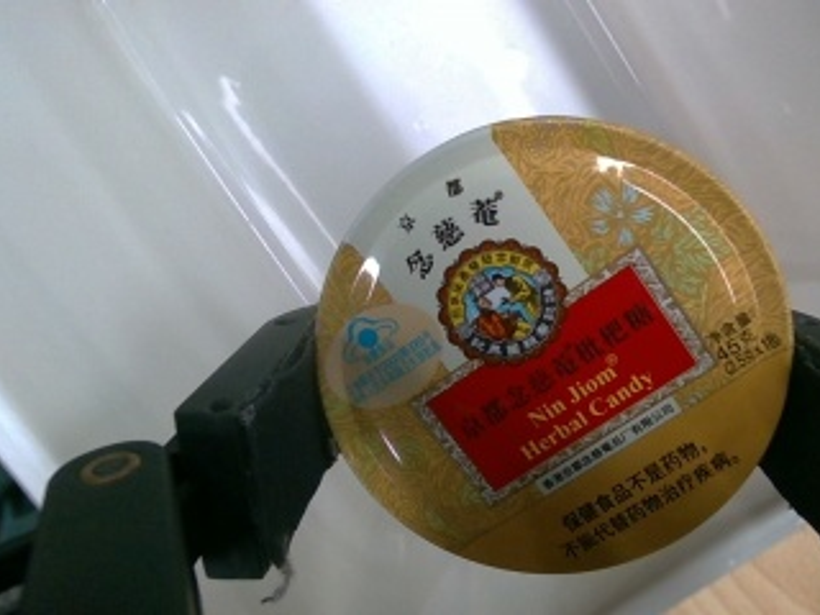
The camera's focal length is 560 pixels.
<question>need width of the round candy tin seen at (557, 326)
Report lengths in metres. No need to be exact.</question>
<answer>0.06m</answer>
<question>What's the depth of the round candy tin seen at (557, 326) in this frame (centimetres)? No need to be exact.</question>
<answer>7cm</answer>
